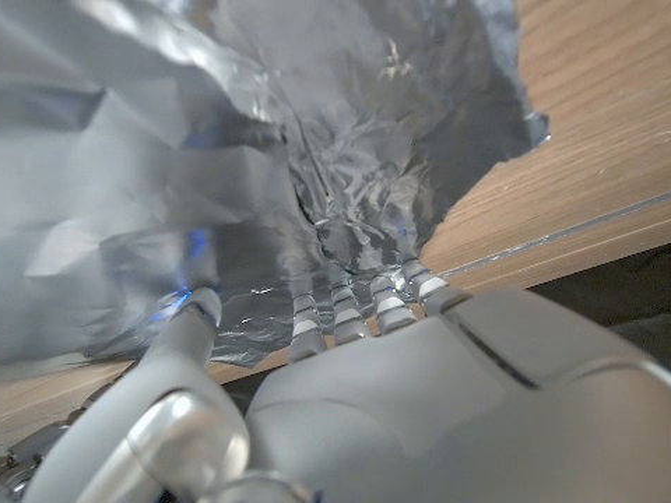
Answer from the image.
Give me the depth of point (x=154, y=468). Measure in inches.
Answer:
Its depth is about 1.9 in.
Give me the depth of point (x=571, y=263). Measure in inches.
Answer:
Its depth is about 9.6 in.
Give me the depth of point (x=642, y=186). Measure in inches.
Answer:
Its depth is about 5.8 in.
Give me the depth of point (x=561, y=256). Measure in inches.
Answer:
Its depth is about 8.5 in.
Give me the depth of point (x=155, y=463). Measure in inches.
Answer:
Its depth is about 1.9 in.
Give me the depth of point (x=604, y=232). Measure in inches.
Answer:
Its depth is about 7.7 in.
